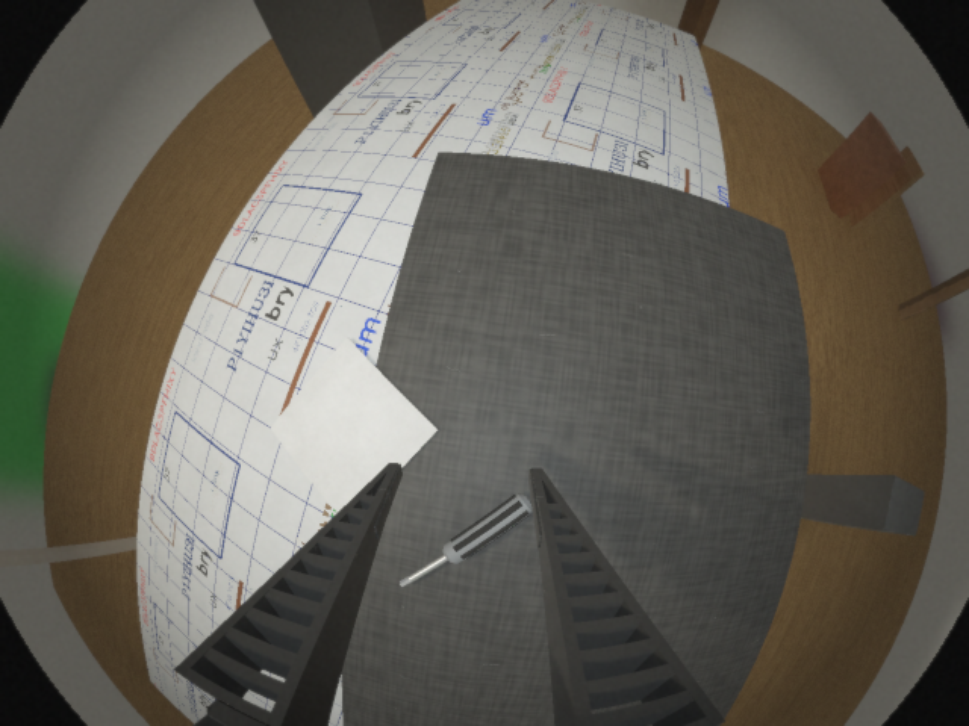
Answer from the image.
gripper pushed 60 mm where it points... still short of the tile @ (350, 425)? Reply YES or NO.
Answer: YES
How far are the fingers' ends from the screwdriver @ (479, 534) (mm)?
Answer: 95 mm
Along the gripper's pointing direction, how far is the fingertip plane from pixel (492, 117) (mm)?
Answer: 278 mm
Distance from the jaw tips to pixel (188, 505) along the approach axis (mm)?
Answer: 48 mm
Relative to the gripper's current aim, how far over and up or down is pixel (492, 117) (mm)?
Answer: 13 mm right, then 268 mm up
Would the tool's pointing direction hit within 30 mm of pixel (483, 451)? Reply YES or NO.
Answer: NO
how far left-right is pixel (188, 505) relative to the hand
Answer in mm.
Answer: 312 mm left
